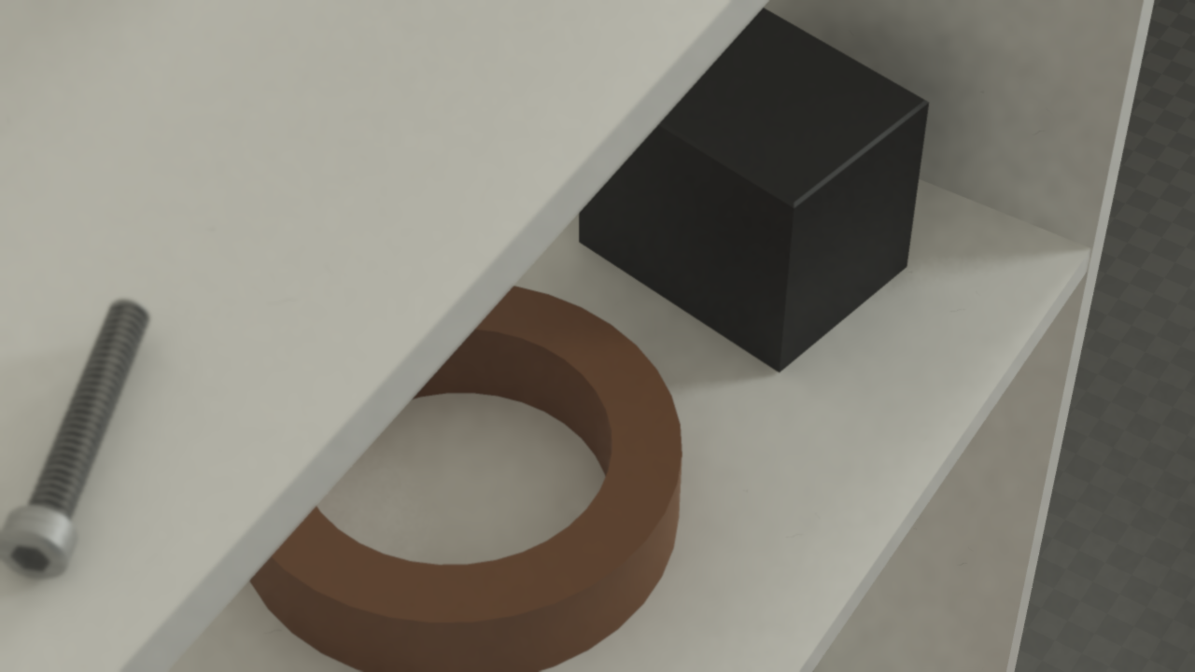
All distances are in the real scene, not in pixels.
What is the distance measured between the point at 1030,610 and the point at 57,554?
1.721m

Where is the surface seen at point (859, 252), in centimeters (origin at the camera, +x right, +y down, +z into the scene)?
(6.8, -2.2, 68.7)

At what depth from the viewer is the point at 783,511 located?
656mm

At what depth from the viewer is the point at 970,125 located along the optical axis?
2.353 ft

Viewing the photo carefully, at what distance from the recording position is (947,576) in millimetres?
845

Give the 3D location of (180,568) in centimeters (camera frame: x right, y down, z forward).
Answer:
(-5.3, 3.0, 33.6)

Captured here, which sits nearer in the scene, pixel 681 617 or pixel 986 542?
pixel 681 617

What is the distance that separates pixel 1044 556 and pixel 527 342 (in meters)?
1.426

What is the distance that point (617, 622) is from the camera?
627mm

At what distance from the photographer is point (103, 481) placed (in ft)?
1.134

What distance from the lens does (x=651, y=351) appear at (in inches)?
27.29

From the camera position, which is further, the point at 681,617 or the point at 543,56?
the point at 681,617

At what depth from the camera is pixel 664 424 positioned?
0.643 meters

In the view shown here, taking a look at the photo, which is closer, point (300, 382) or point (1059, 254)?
point (300, 382)

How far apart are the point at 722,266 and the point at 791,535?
2.93 inches

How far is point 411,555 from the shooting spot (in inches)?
25.38

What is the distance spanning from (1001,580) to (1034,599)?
1194 mm
